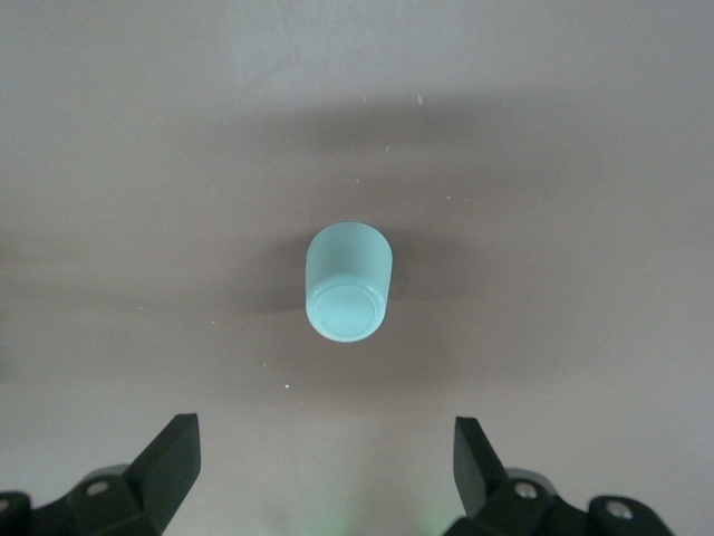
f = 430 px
Measured in 3D, the distance from the surface at (153, 198) to the surface at (659, 305) is 45.8 cm.
The actual distance between the surface at (65, 51) and the surface at (449, 307) is close to 36.1 cm.
The z-distance from the camera to the surface at (60, 285) is 39.0 cm.
The surface at (153, 198) sits 35.3 cm from the camera.
